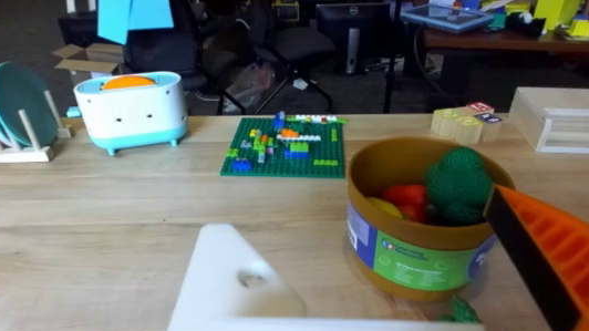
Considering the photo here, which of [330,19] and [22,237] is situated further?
[330,19]

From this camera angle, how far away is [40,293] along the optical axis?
0.383 metres

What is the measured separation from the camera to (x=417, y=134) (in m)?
0.639

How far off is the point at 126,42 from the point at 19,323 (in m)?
2.018

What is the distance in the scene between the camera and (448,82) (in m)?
1.650

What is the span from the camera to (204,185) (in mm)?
528

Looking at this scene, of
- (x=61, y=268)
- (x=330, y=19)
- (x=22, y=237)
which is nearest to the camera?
(x=61, y=268)

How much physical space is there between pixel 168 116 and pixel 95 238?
8.87 inches

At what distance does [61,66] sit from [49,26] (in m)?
1.745

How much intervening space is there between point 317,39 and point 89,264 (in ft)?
8.659

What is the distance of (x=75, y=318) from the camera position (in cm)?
35.8

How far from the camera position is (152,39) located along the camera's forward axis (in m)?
2.116

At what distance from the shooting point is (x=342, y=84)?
10.179ft

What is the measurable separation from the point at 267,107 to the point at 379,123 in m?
2.228

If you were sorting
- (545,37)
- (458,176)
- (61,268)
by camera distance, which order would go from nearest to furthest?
(458,176)
(61,268)
(545,37)

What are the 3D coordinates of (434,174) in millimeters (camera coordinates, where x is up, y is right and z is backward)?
(-8, 130, -370)

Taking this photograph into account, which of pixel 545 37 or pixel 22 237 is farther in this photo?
pixel 545 37

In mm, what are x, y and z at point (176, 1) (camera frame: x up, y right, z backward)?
(803, -578, -2018)

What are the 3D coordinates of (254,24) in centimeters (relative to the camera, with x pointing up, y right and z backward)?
(88.0, -25.2, -256.2)

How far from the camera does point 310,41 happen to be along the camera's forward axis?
281.5 centimetres

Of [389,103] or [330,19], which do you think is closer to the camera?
[389,103]

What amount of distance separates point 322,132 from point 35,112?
1.399ft

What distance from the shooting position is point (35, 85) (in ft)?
2.021
